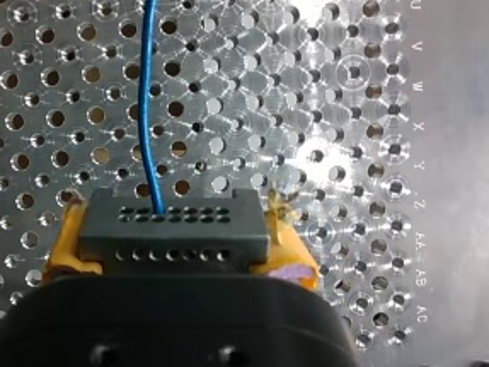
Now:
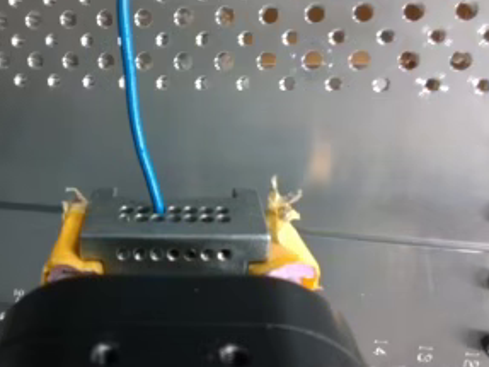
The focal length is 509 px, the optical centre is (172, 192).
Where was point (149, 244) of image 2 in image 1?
moved
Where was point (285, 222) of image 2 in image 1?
on the gripper
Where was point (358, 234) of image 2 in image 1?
out of view
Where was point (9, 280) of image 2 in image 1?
out of view
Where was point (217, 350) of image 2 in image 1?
on the gripper
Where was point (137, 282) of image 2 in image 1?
on the gripper
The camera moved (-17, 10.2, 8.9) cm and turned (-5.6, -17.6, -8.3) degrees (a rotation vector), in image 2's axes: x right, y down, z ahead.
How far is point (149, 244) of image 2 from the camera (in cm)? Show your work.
Same point in image 1: it moved, so can't triangulate
Estimated depth ~ 11.3 cm
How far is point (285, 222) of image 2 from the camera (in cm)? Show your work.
Same point in image 1: it moves with the camera, so can't triangulate
Estimated depth ~ 12.7 cm
